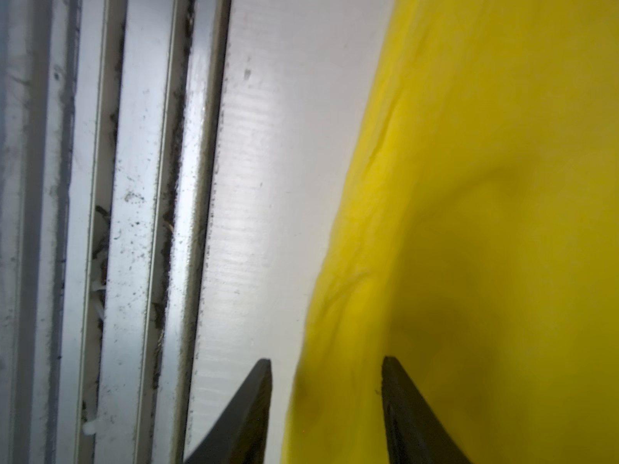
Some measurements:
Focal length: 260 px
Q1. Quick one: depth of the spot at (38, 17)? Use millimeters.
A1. Roughly 116 mm from the viewpoint.

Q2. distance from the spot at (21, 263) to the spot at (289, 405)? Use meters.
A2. Estimated: 0.138 m.

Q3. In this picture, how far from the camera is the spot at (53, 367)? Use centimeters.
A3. That's 13.2 cm.

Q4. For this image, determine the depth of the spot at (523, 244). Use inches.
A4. About 4.8 in.

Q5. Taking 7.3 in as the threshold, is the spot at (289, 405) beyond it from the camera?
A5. No.

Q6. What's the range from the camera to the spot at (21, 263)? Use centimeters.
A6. Roughly 12.6 cm.

